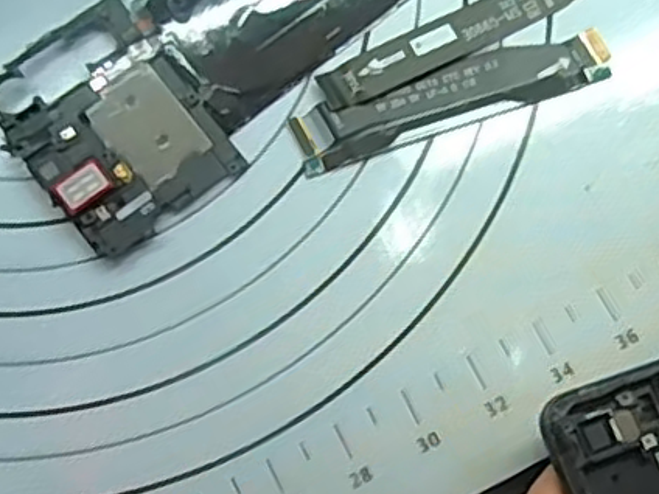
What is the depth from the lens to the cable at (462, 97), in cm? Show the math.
Edges: (299, 147), (605, 44)
Actual size parallel to the image plane: about 9.2 cm
Apparent size = sqrt((605 - 299)^2 + (147 - 44)^2) = 323 px
Focal length: about 890 px
Distance = focal length * actual size / apparent size = 890 * 9.2 / 323 = 25.3 cm
